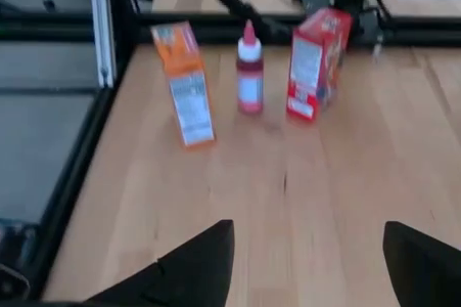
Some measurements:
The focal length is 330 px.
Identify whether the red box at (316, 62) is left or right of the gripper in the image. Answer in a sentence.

In this image, the red box at (316, 62) sits on the gripper's right.

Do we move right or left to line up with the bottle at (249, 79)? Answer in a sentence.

To grasp the bottle at (249, 79), the jaws have to slide left.

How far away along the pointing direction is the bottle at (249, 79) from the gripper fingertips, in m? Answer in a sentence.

The along-axis distance from the fingertips to the bottle at (249, 79) works out to 0.337 m.

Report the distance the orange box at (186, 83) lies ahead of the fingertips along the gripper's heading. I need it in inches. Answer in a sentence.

The axial distance from the jaws to the orange box at (186, 83) is 10.2 in.

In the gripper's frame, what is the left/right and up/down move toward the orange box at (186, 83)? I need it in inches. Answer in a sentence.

The gripper should go 4.3 in to the left and 1.1 in up.

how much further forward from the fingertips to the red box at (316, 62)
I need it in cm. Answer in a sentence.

Projected onto the approach axis, the distance from the fingertips to the red box at (316, 62) comes to 30.3 cm.

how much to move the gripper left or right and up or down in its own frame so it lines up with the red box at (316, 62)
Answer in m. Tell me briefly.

You'd move 0.028 m to the right and 0.046 m up.

